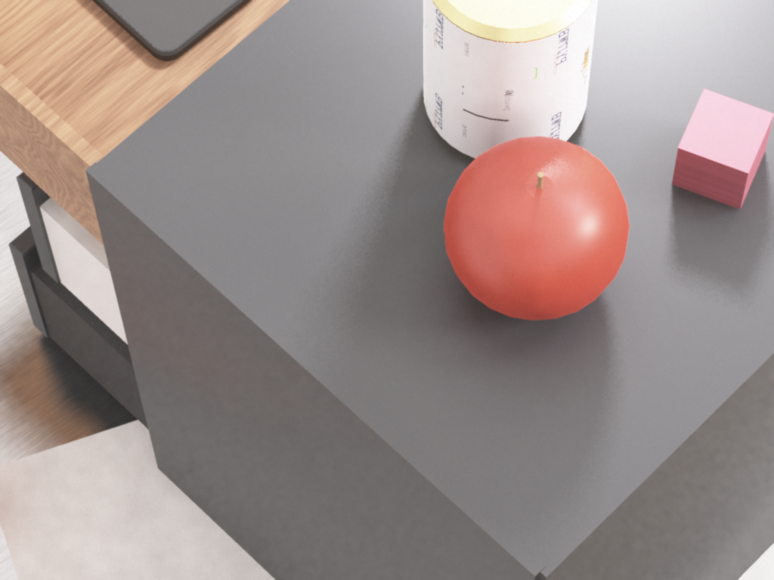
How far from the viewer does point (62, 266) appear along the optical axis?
135.0 centimetres

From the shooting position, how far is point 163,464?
4.718 ft

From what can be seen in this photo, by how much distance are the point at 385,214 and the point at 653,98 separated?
135 mm

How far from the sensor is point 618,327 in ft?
3.64

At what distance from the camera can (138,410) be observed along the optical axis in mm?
1445

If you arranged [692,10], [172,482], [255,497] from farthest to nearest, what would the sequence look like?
[172,482] > [255,497] > [692,10]

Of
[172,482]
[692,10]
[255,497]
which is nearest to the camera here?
[692,10]

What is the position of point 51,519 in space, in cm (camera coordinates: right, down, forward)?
(-18.9, 13.0, 144.3)

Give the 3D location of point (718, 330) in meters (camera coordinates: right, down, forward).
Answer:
(0.144, 0.018, 1.108)

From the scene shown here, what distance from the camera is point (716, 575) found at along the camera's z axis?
4.456 ft

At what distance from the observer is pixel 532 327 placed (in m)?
1.11

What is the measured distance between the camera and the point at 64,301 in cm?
140.2

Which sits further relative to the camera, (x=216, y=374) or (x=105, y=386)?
(x=105, y=386)

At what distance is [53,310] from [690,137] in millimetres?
459

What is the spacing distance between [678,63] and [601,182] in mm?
125

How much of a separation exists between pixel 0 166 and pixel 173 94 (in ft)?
0.93

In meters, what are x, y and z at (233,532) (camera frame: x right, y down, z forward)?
(-0.086, 0.135, 1.423)

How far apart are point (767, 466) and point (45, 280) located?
41.4cm

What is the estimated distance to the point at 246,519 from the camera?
1.38 m

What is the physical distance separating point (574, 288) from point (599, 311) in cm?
5.1

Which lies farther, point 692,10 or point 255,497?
point 255,497

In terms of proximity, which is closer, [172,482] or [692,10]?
[692,10]

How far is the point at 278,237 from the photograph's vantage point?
3.711ft
